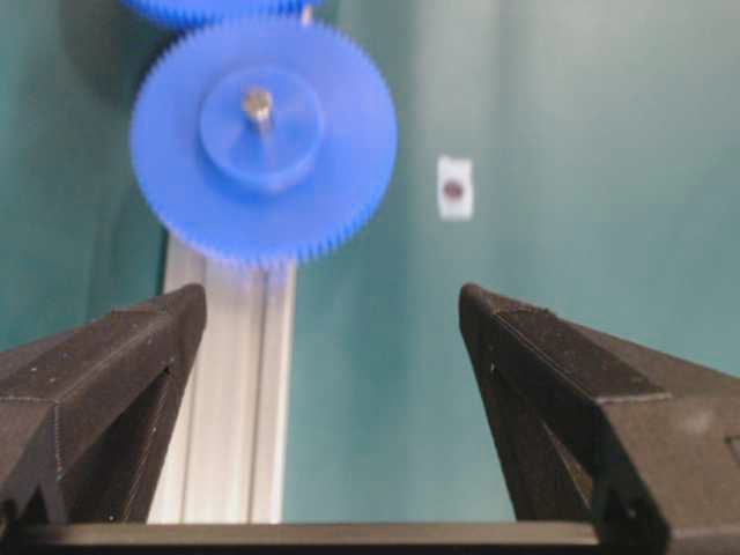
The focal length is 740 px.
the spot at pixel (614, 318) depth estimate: 37.0 cm
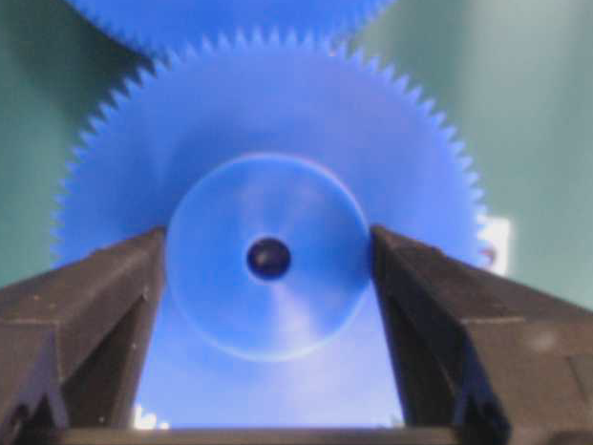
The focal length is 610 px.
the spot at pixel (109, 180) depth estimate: 15.9 cm
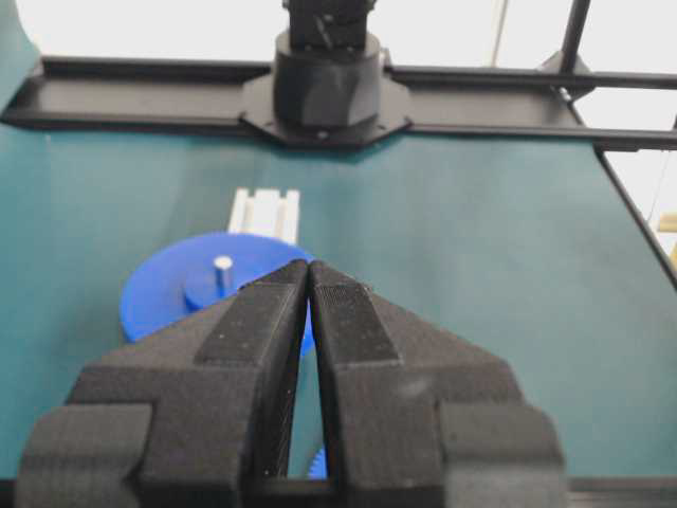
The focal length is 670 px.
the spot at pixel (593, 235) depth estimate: 66.0 cm
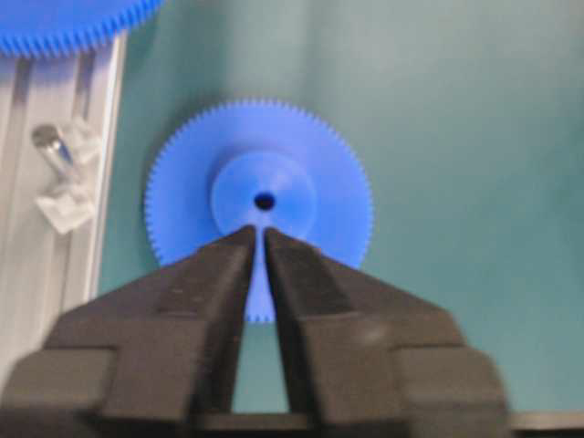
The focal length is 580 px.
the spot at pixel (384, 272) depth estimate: 31.8 cm
